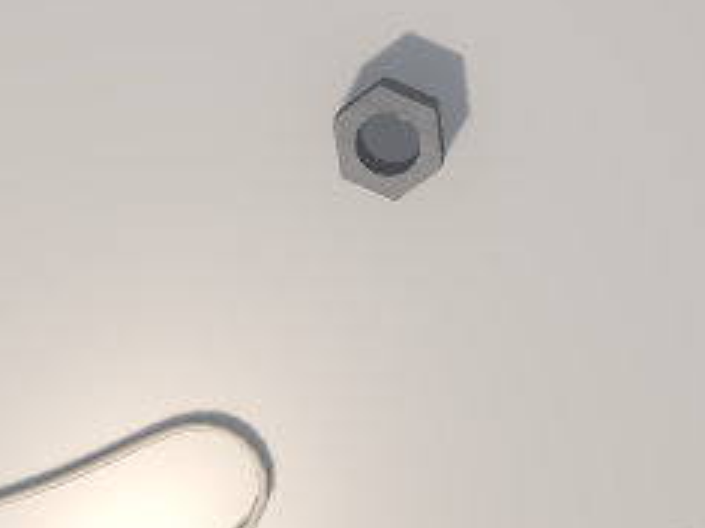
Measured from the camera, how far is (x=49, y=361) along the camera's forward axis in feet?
1.359

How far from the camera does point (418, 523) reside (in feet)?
1.371

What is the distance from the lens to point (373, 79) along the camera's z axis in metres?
0.364

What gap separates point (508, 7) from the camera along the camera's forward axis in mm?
350

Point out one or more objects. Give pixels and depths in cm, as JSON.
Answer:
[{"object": "nut", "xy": [373, 166], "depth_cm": 36.2}]

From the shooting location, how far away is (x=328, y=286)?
1.281ft

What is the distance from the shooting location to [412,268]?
0.384 m
